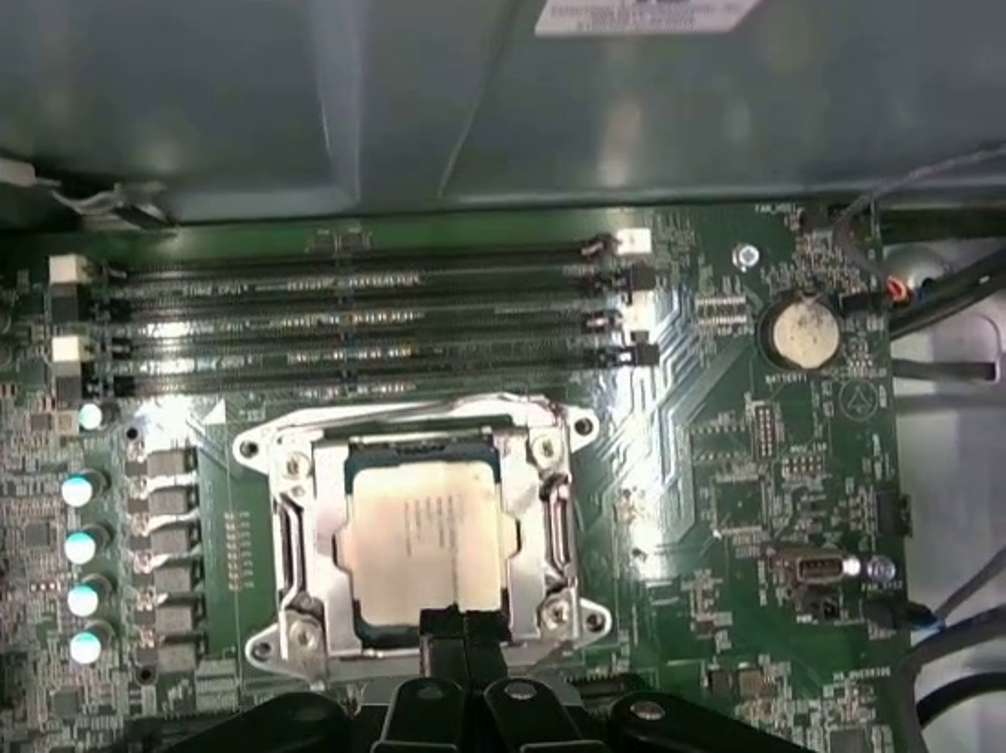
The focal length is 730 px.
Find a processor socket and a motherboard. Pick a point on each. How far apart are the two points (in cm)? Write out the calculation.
Processor socket: pixel (413, 508), depth ≈ 19.9 cm
Motherboard: pixel (165, 482), depth ≈ 20.1 cm
Offset across the image ≈ 6.9 cm
Depth offset = 20.1 - 19.9 = 0.2 cm
Distance = sqrt(offset across the image^2 + depth offset^2) = sqrt(6.9^2 + 0.2^2) = 6.9 cm
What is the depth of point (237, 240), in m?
0.205
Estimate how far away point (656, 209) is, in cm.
21.5
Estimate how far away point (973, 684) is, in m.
0.223
